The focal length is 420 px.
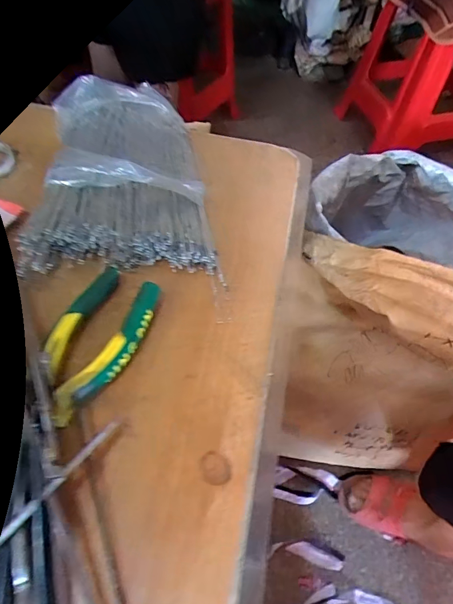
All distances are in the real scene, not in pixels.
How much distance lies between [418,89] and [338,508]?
3.921 ft

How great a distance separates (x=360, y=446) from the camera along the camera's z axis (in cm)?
74.4

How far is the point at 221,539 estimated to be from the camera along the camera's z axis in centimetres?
23.5

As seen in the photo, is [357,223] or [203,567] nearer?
[203,567]

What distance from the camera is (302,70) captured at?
1.801m

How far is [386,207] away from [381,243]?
64 millimetres

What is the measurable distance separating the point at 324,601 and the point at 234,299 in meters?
0.658

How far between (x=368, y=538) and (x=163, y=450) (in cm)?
70.1

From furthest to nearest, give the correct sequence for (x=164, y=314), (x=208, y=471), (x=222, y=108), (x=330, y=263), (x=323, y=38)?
(x=323, y=38) → (x=222, y=108) → (x=330, y=263) → (x=164, y=314) → (x=208, y=471)

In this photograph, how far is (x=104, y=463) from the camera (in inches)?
9.88

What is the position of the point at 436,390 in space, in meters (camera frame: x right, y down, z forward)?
(0.320, 0.135, 0.636)

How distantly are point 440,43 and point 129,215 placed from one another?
1.243 metres

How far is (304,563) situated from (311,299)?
0.499m

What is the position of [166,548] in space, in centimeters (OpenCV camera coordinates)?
(-3.3, 13.6, 22.9)

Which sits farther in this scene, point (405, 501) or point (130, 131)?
point (405, 501)

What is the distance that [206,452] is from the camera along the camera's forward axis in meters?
0.263

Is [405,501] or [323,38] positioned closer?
[405,501]

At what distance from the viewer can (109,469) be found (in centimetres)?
24.9

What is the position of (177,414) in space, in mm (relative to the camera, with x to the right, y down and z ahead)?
(-32, 75, 276)

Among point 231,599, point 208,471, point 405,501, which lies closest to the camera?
point 231,599

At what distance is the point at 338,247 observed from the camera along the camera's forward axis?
0.458m

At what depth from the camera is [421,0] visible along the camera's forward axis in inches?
50.40

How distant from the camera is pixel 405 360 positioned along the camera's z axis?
58.4 centimetres
